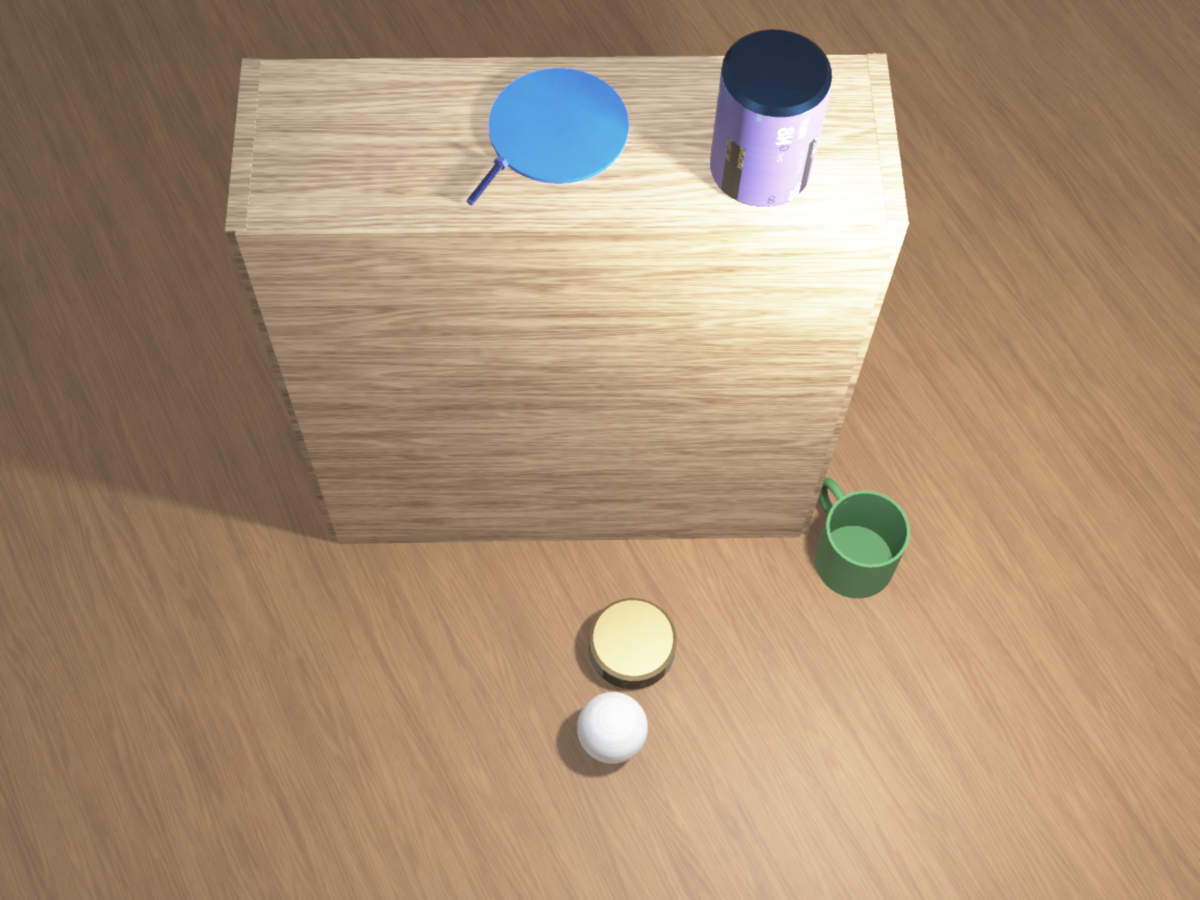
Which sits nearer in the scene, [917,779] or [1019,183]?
[917,779]

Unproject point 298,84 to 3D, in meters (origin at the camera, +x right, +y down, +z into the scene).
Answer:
(-0.224, -0.272, 1.182)

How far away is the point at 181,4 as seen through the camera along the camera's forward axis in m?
1.93

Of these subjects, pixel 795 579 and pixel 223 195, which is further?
pixel 223 195

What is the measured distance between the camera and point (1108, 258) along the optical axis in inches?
70.33

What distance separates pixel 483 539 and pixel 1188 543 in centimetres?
72.3

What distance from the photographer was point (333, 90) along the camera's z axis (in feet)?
3.87

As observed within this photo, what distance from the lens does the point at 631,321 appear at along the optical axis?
48.78 inches

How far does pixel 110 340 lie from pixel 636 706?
70.7 centimetres

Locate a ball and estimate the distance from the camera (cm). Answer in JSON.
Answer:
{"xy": [612, 727], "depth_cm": 146.8}

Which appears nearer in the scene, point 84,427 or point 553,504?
point 553,504

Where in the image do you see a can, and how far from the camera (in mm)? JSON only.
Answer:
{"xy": [769, 116], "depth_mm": 1044}

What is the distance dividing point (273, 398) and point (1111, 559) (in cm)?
88.9

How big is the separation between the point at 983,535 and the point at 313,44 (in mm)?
975

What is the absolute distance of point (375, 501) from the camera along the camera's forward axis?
60.13 inches

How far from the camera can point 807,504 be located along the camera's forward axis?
1.56m

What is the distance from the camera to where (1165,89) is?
189.5 cm

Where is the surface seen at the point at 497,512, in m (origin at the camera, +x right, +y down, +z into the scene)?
(-0.100, 0.061, 1.557)

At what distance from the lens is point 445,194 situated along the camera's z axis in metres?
1.14
